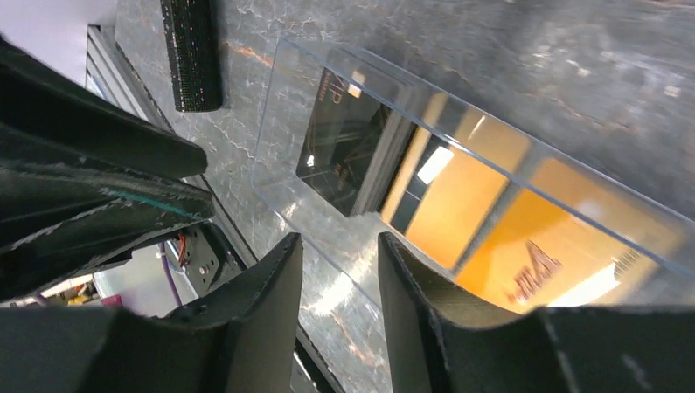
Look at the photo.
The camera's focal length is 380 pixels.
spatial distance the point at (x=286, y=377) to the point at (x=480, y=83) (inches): 6.3
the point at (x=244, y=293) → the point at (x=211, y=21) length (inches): 12.5
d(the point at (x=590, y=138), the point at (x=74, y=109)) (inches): 8.2
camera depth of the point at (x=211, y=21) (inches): 13.0
